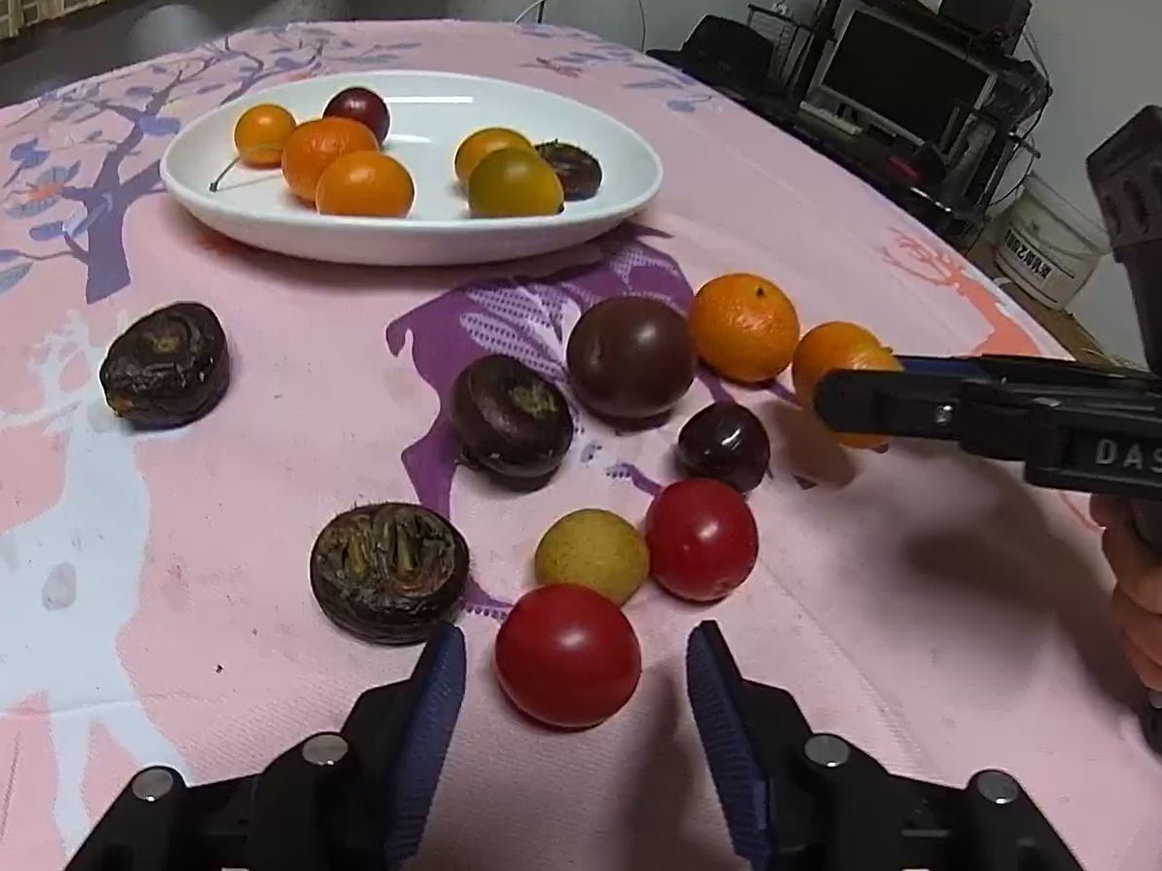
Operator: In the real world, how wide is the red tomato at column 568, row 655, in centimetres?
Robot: 3.0 centimetres
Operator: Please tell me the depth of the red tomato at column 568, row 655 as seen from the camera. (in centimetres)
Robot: 11.3 centimetres
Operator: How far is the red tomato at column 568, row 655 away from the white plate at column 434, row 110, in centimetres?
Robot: 36.7 centimetres
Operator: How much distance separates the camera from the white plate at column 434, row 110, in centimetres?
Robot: 32.7 centimetres
